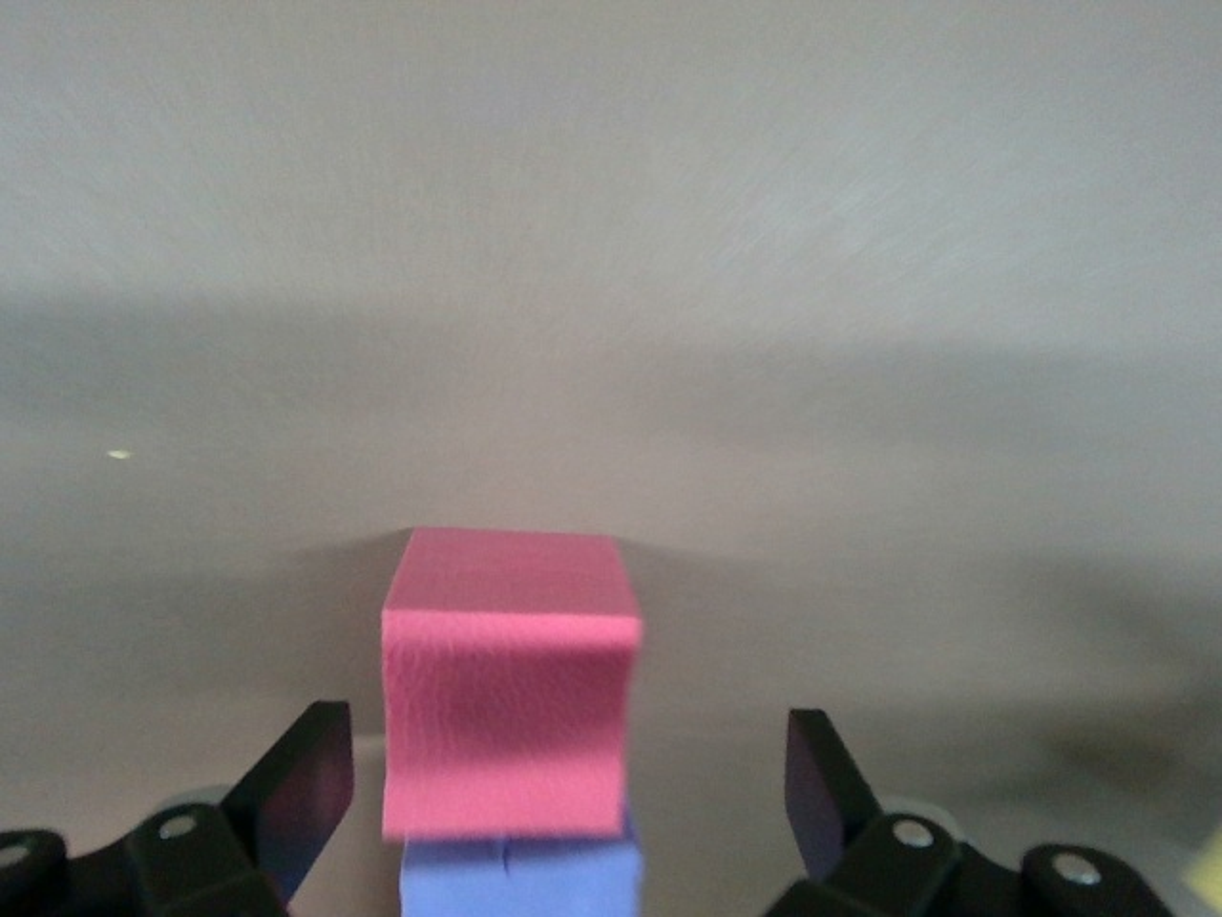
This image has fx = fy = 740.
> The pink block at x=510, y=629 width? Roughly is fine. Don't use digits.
five centimetres
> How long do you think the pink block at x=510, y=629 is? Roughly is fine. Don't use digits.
eight centimetres
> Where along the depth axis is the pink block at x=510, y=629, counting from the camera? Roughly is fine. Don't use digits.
seventeen centimetres
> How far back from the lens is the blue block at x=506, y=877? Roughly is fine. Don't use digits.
nineteen centimetres
